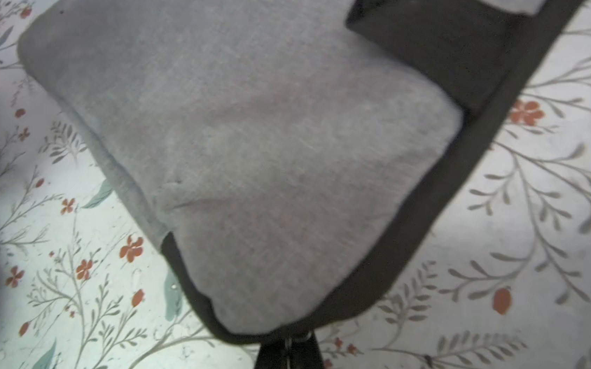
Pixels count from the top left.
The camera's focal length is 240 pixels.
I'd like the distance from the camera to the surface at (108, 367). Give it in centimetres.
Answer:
roughly 13.0cm
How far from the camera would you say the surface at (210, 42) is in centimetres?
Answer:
roughly 13.4cm
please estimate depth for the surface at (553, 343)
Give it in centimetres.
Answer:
roughly 10.3cm
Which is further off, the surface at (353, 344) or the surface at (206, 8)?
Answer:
the surface at (206, 8)
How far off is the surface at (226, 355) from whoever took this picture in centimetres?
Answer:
roughly 12.2cm
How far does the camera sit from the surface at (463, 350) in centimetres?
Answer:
roughly 10.7cm
